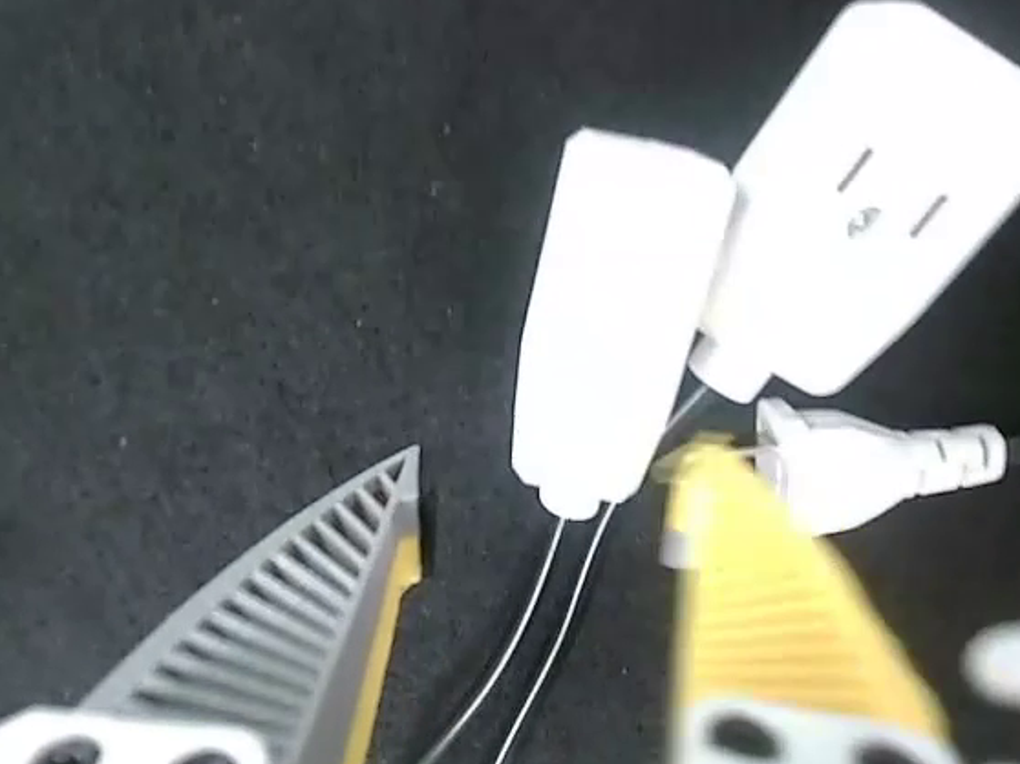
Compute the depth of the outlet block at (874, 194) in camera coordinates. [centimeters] 11.1 cm, roughly.
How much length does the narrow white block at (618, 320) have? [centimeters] 5.7 cm or so.
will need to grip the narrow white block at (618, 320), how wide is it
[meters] About 0.023 m, judging by the image.
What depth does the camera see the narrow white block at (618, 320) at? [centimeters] Maybe 11.0 cm.
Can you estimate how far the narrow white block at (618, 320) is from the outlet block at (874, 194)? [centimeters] Best guess: 3.8 cm.
